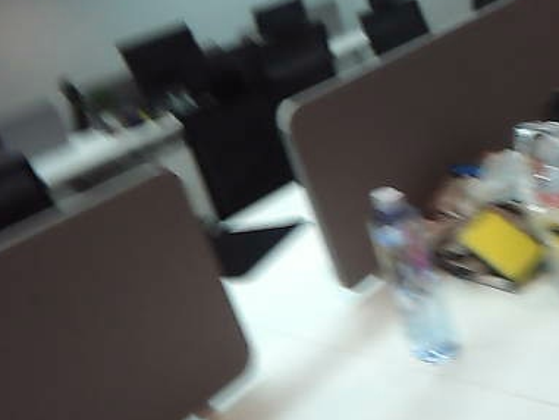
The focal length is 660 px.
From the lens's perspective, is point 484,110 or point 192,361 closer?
point 192,361

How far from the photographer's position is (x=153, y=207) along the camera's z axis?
847 millimetres

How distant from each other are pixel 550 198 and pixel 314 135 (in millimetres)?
356

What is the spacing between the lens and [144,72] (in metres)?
3.854

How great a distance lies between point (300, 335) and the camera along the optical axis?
1.073 metres

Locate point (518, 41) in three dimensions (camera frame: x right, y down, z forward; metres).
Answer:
(0.480, -0.337, 1.324)

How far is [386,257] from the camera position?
837 millimetres

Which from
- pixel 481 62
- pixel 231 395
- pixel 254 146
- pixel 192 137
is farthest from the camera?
pixel 254 146

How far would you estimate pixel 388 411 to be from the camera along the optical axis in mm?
801

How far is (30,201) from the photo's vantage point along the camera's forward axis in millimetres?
2862

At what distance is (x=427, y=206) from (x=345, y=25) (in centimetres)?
484.2

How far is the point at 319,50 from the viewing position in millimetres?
2988

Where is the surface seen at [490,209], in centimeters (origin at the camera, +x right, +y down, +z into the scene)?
(33.3, -0.1, 103.0)

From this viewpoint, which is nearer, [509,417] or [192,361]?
[509,417]

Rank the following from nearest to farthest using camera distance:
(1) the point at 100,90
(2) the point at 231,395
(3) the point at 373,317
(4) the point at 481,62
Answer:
(2) the point at 231,395, (3) the point at 373,317, (4) the point at 481,62, (1) the point at 100,90

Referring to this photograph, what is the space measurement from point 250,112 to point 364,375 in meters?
1.951

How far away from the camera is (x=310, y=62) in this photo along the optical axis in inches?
116.65

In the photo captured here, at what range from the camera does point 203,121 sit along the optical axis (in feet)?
8.547

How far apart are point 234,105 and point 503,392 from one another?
207.6 cm

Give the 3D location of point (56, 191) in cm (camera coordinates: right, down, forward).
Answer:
(-119.7, -9.6, 370.6)

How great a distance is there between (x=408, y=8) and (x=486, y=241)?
2651 mm

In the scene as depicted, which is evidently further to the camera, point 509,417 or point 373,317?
point 373,317

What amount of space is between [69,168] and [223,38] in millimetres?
2013
